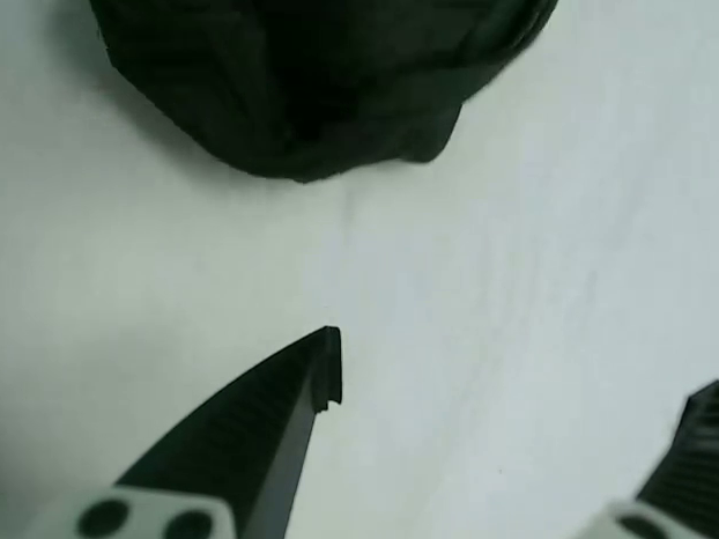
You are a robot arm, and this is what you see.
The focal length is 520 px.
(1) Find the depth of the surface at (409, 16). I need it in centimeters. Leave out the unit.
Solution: 13.1
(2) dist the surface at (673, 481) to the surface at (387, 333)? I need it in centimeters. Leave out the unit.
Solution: 11.5
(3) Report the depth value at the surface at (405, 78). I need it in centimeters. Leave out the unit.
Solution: 13.9
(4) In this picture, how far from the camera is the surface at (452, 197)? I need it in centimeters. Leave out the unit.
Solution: 18.3
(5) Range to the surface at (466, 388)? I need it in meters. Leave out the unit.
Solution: 0.197
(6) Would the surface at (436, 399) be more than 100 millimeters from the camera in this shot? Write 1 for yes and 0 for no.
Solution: 1
